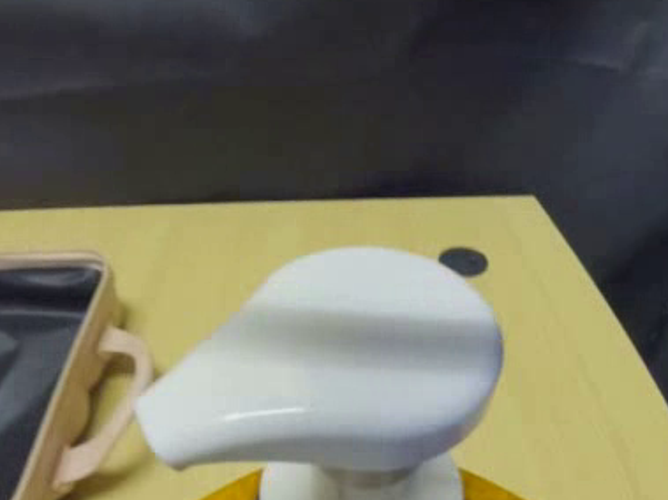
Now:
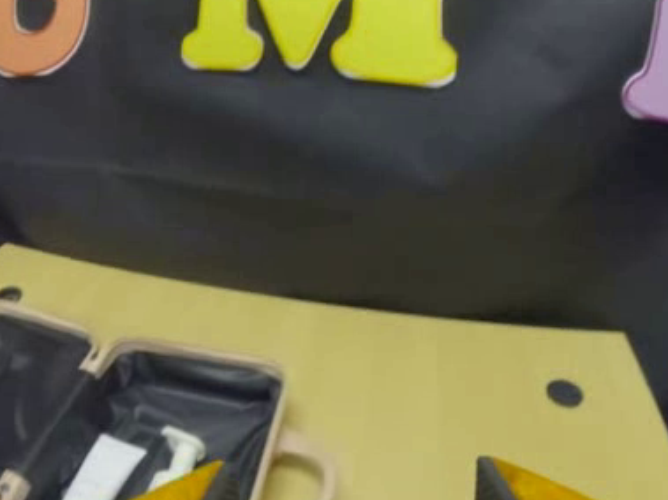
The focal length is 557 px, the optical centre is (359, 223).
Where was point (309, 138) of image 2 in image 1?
[130, 16]
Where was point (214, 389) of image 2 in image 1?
[51, 301]
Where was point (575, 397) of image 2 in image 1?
[476, 264]
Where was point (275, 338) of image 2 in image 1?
[121, 243]
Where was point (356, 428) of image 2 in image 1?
[204, 323]
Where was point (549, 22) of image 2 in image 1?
out of view
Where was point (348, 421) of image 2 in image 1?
[194, 317]
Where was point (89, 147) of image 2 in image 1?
out of view
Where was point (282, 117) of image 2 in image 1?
[103, 1]
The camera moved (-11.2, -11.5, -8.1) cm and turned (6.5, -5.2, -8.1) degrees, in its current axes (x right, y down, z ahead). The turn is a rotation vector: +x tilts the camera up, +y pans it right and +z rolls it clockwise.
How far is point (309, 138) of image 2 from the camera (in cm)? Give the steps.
Match in image 1: (130, 16)
Lens distortion: too large to triangulate
Depth: about 69.8 cm
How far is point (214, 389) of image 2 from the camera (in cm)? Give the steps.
Match in image 1: (51, 301)
Lens distortion: too large to triangulate
Depth: about 60.2 cm
